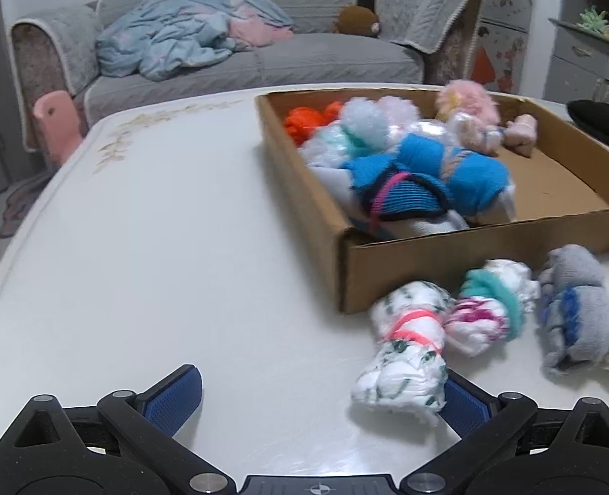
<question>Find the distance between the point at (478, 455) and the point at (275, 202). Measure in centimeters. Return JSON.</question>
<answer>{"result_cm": 23.2}</answer>
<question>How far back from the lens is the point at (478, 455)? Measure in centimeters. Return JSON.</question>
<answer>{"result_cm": 6.2}</answer>
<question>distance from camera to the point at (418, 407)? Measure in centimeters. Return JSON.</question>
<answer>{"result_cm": 12.4}</answer>
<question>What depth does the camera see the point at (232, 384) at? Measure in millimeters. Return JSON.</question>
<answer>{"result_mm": 158}</answer>
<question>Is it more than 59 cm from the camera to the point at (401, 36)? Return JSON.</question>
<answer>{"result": true}</answer>
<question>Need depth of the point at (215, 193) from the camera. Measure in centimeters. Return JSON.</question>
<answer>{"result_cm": 28.7}</answer>
